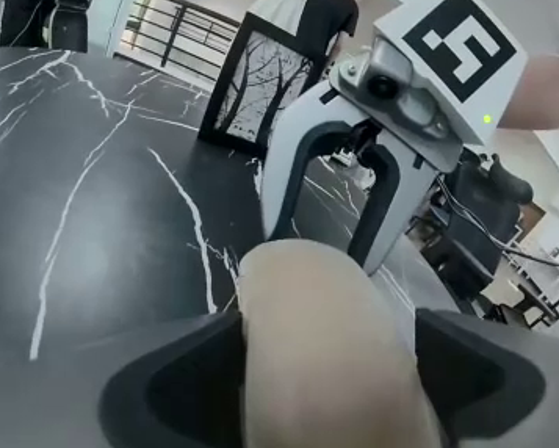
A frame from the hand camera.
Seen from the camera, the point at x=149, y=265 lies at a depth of 136 millimeters.
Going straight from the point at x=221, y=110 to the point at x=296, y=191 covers 182 millimeters.
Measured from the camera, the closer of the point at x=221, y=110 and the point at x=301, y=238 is the point at x=301, y=238.
